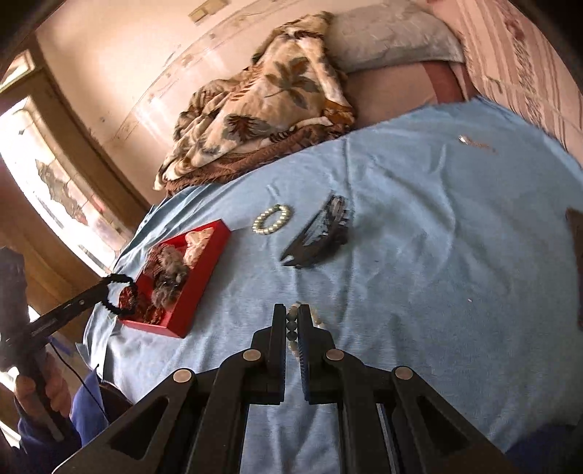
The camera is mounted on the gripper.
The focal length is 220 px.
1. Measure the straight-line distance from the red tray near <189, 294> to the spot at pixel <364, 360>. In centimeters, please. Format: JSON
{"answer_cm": 27.0}
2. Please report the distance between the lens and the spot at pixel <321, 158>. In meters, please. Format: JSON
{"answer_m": 0.472}
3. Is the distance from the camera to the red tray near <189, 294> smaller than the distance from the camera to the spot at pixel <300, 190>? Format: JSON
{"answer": true}
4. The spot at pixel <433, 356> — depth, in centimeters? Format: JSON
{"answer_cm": 13.7}
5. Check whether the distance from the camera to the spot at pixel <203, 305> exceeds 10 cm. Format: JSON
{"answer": true}
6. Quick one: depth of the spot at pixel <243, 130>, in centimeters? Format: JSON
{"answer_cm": 54.9}
